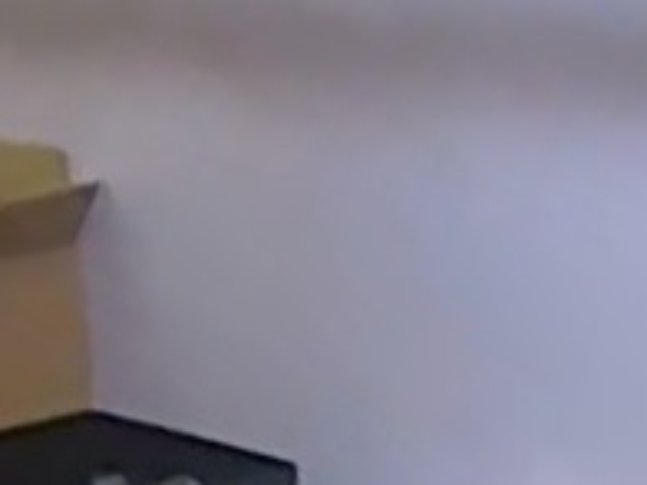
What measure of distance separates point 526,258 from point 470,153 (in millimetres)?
73

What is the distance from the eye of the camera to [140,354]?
1.227m

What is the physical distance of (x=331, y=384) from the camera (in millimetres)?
1237

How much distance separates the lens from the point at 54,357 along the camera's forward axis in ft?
3.968

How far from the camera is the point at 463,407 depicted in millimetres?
1181

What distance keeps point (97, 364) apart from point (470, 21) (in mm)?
302

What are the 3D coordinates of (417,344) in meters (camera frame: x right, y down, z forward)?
(0.056, 0.061, 1.214)

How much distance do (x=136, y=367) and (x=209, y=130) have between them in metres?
0.149

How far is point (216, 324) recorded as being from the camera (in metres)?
1.227

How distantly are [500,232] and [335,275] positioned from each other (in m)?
0.102

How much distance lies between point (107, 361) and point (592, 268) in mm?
295

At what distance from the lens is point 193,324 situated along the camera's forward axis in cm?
122.7

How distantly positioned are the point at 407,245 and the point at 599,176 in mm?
122

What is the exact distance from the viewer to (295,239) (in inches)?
48.00

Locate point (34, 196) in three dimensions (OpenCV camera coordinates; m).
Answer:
(-0.167, -0.027, 1.197)

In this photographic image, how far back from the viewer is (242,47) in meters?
1.188

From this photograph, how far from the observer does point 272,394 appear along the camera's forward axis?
122.8 centimetres

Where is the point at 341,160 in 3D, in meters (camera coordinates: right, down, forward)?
(0.011, -0.049, 1.206)
